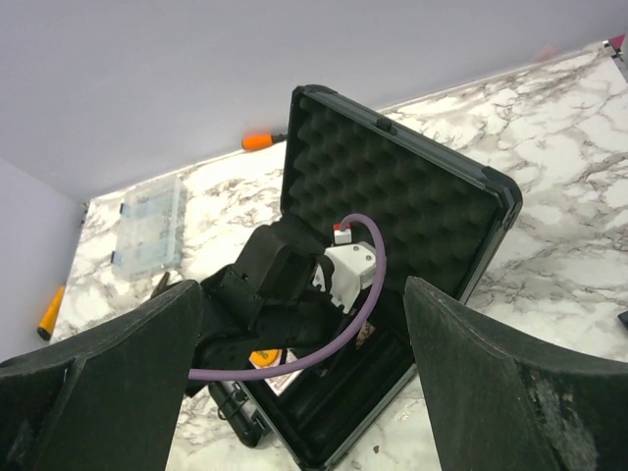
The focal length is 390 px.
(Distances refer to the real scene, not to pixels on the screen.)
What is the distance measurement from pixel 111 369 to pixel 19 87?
0.82m

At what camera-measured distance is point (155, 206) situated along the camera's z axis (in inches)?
31.92

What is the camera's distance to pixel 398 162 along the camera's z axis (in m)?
0.43

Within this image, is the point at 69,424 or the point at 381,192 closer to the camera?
the point at 69,424

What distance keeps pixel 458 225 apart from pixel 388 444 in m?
0.29

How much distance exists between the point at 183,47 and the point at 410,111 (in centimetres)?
41.1

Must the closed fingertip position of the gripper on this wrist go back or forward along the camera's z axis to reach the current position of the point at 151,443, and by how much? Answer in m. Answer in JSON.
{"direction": "back", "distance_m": 0.046}

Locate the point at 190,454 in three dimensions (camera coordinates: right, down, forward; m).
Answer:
(-0.189, 0.325, 0.571)

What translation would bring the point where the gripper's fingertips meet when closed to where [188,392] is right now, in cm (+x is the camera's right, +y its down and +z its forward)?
(-9.6, 10.3, 15.6)

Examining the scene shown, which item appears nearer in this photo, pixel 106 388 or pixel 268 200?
pixel 106 388

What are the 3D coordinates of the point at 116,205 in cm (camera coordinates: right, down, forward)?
(-47.2, -7.7, 89.8)

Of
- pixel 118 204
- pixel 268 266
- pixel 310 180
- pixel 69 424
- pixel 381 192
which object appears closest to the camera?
pixel 69 424

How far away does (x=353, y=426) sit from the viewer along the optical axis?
1.554 feet

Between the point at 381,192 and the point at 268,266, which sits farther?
the point at 381,192

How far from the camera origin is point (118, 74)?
661 mm

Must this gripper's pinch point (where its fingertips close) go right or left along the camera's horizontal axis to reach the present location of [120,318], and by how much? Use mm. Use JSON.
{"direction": "left", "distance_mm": 47}

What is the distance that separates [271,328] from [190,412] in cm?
34.7

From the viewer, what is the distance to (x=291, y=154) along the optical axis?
0.58 m

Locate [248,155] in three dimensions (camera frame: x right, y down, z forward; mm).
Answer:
(-144, -175, 814)

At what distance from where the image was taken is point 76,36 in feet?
1.96

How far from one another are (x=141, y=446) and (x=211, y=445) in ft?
1.79

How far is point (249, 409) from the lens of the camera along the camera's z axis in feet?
1.84

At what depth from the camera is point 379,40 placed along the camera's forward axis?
63.1cm

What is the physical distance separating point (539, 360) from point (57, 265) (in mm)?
1041

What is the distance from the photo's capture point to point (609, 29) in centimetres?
63.0

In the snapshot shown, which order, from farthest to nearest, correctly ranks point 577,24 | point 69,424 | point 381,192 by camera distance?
point 577,24 > point 381,192 > point 69,424

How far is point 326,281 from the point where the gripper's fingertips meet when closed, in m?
0.26
